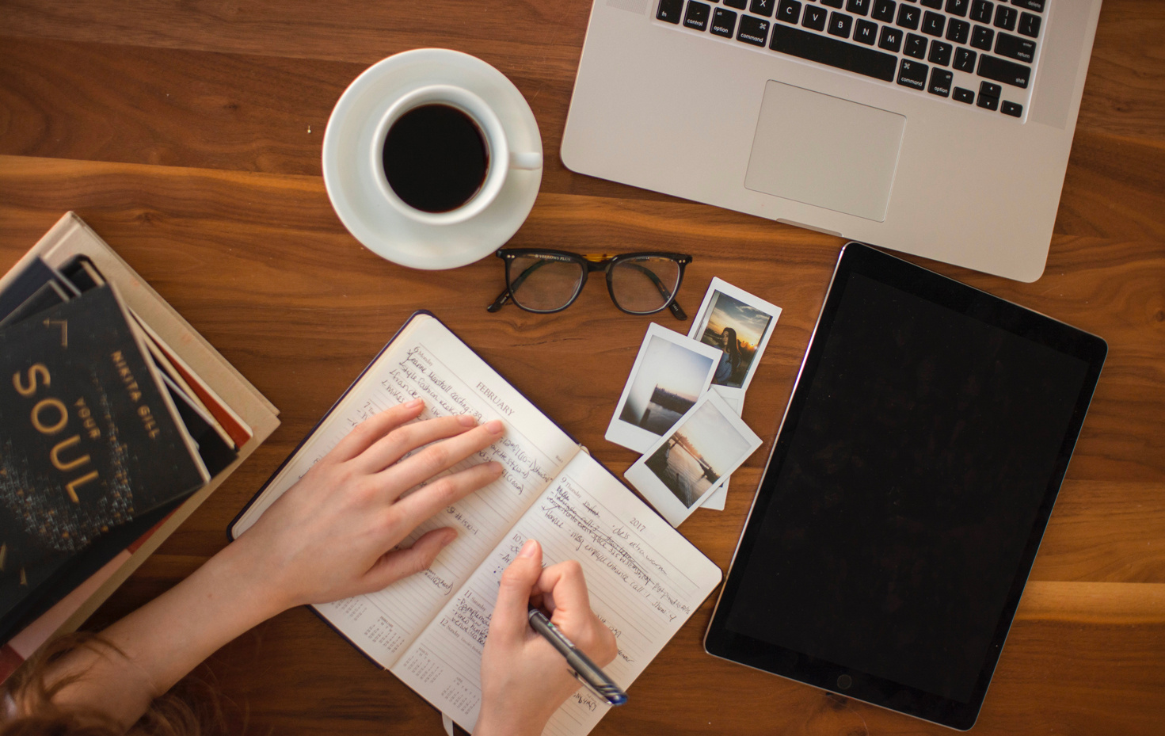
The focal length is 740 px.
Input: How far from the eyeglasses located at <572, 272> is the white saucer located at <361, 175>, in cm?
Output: 16.1cm
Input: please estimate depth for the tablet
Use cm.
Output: 54.8cm
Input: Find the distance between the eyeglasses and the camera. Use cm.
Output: 54.0cm
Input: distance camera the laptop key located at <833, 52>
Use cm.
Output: 52.3cm
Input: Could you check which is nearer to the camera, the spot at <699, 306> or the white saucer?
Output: the white saucer
